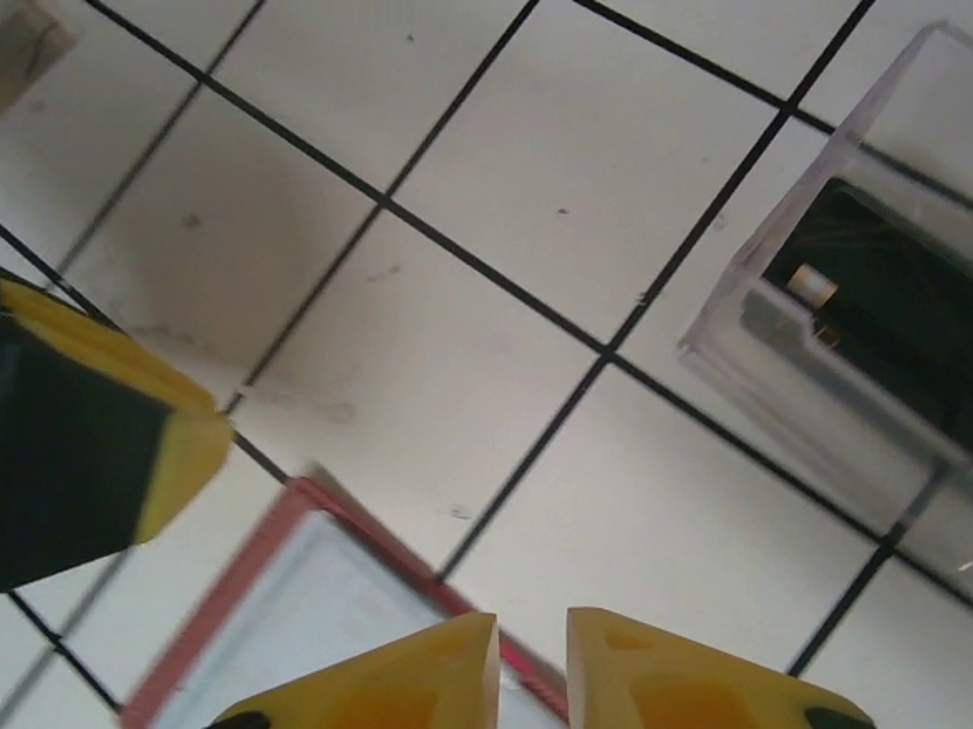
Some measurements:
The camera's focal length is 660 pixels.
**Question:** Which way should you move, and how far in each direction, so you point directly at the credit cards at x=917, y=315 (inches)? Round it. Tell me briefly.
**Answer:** Move 4 inches right and 1 inch up to align with the credit cards at x=917, y=315.

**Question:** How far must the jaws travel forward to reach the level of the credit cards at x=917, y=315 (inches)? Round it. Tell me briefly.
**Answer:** The credit cards at x=917, y=315 is 3 inches ahead.

